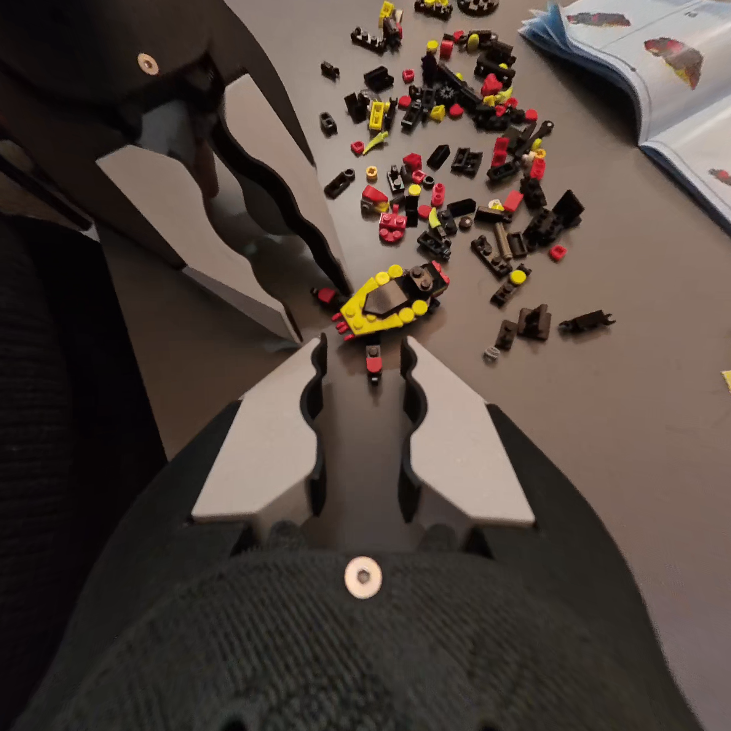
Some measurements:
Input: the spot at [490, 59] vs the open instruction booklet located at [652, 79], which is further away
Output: As for the spot at [490, 59] and the open instruction booklet located at [652, 79], the farther away is the spot at [490, 59].
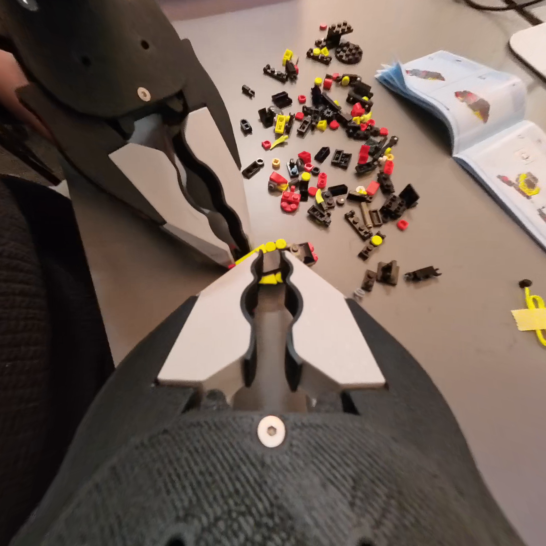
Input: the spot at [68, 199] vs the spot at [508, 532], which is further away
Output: As for the spot at [68, 199] and the spot at [508, 532], the farther away is the spot at [68, 199].
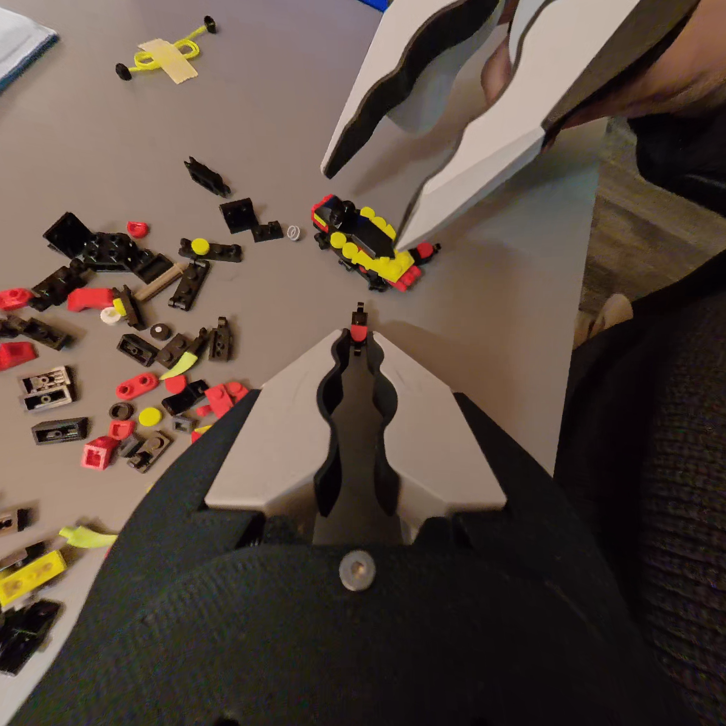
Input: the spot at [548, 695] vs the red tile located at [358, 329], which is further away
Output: As for the spot at [548, 695] and the red tile located at [358, 329], the farther away is the red tile located at [358, 329].
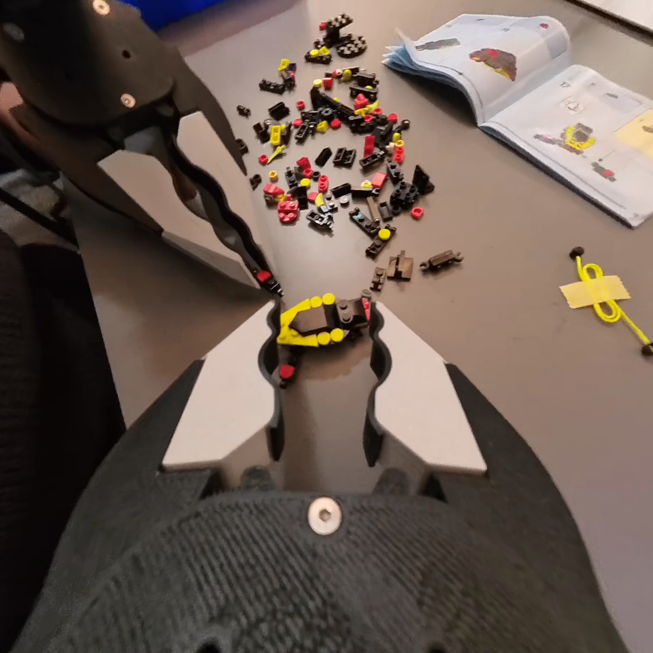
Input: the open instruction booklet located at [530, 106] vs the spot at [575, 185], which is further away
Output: As for the open instruction booklet located at [530, 106] and the spot at [575, 185], the farther away is the open instruction booklet located at [530, 106].
